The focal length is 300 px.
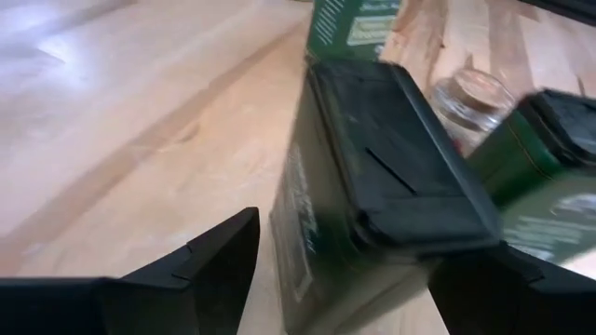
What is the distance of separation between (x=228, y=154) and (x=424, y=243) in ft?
0.41

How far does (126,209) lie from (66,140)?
52mm

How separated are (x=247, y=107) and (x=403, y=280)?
14.7 centimetres

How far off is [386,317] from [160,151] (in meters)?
0.13

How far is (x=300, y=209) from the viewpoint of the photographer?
9.0 centimetres

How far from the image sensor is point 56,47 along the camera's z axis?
7.35 inches

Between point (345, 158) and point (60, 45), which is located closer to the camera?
point (345, 158)

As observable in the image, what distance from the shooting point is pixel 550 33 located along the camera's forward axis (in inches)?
16.10

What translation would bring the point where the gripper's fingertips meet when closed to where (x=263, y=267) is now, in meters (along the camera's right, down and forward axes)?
(-0.026, 0.021, 0.016)

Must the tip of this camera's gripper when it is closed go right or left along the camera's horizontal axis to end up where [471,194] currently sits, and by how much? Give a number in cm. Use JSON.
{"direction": "right", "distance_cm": 2.5}

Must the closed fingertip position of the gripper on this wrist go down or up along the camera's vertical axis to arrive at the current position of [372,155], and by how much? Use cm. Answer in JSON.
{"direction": "up", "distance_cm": 2.2}

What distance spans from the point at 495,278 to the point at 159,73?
7.93 inches

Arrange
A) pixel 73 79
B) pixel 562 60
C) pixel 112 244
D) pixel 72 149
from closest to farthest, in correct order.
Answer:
pixel 112 244, pixel 72 149, pixel 73 79, pixel 562 60

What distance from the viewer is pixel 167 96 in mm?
179

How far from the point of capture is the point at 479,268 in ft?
0.22

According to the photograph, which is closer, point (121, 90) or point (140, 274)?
point (140, 274)

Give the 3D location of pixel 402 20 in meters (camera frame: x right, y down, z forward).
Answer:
(0.112, -0.166, 0.328)

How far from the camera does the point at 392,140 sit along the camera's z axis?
66 millimetres

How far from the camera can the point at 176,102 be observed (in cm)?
17.7

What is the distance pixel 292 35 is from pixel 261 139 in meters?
0.13

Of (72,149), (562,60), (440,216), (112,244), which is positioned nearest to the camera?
(440,216)

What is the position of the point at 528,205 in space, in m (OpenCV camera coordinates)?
(0.074, 0.011, 0.097)

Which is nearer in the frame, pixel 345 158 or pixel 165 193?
pixel 345 158

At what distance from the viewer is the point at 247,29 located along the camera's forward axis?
248 millimetres

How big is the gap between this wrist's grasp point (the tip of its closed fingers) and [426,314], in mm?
62

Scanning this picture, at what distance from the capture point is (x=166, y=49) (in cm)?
20.8

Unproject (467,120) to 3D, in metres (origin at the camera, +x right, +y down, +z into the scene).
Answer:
(0.076, -0.023, 0.136)
